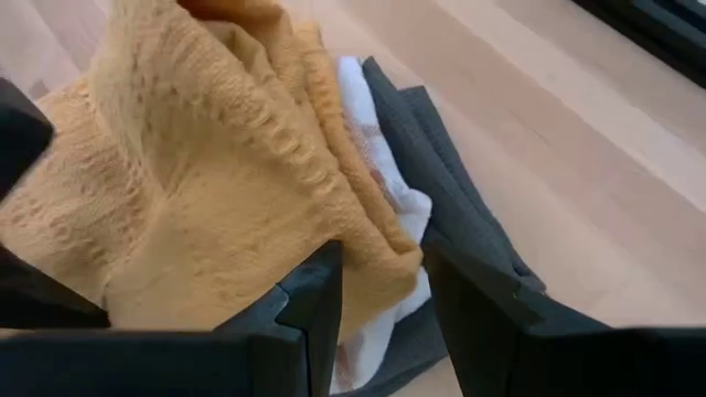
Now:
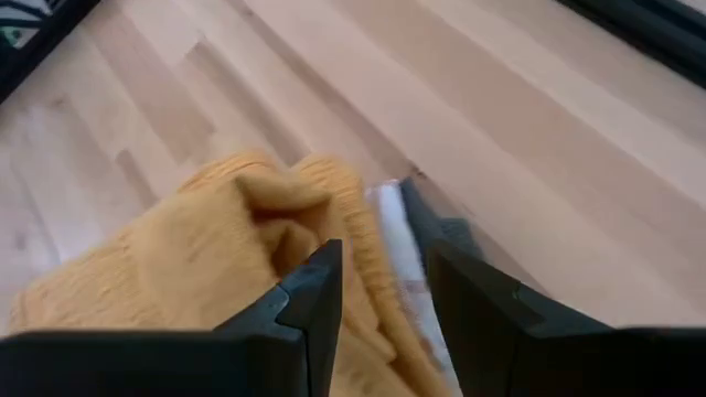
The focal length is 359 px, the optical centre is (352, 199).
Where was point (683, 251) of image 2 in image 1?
[577, 170]
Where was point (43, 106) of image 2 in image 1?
out of view
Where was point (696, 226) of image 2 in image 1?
[589, 146]
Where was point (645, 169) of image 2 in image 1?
[549, 94]
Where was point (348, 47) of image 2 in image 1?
out of view
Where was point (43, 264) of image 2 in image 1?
out of view
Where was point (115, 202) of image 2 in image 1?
hidden
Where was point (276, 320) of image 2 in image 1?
on the gripper
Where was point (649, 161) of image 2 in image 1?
[552, 87]
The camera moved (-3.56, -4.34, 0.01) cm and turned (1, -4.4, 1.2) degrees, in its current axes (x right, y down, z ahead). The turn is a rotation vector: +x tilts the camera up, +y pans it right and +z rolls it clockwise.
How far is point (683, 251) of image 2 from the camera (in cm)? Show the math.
Same point in image 1: (577, 170)
Lens distortion: small
With the camera's turn undone = (577, 170) rotated by (-1, 4.4, -1.2) degrees = (616, 170)
Shift in y = 170 - 251 = -81 px
Pixels from centre = 170 - 199 = -29 px
Depth = (focal length * move down - pixels from centre * move ahead) / shift = (359 * (-4.34) - (-29) * 0.01) / (-81) = (-1558.06 - (-0.29)) / (-81) = -1557.77 / (-81) = 19.2 cm
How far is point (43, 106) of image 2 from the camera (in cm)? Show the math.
Same point in image 1: out of view, so can't triangulate
Depth by eye: about 35.2 cm
